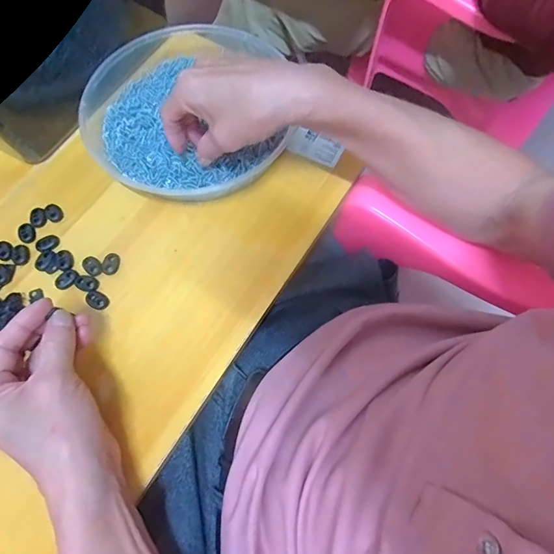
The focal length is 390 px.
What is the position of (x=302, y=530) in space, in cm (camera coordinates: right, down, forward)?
(1.7, 16.5, 25.5)

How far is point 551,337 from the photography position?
226 millimetres

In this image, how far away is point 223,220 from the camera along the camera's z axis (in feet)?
1.334

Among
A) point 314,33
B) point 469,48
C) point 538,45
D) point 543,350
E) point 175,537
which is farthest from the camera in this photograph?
point 314,33

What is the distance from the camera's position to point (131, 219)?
40.2cm

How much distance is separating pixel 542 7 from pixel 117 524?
633 millimetres

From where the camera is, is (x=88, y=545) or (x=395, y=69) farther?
(x=395, y=69)

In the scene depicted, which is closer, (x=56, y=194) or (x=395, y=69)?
(x=56, y=194)

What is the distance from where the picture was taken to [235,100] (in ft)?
1.003

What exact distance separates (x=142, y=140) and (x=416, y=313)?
323 mm

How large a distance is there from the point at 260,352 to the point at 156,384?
0.096 metres

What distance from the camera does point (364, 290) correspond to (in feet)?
1.318

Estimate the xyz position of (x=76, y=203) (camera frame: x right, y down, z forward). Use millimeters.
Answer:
(-210, -77, 410)

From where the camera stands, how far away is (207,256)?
394 mm

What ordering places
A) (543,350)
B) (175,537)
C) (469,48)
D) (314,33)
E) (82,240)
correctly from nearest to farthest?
(543,350)
(175,537)
(82,240)
(469,48)
(314,33)

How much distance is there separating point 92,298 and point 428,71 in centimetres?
67.3

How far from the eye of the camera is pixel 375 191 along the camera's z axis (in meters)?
0.399

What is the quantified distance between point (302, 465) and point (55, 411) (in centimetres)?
16.9

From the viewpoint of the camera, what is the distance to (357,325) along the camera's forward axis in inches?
12.85

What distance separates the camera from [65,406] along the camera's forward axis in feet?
0.860

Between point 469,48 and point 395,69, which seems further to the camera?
point 395,69

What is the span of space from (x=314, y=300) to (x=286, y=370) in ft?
0.317

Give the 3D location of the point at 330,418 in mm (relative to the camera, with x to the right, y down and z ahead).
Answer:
(38, 101, 281)
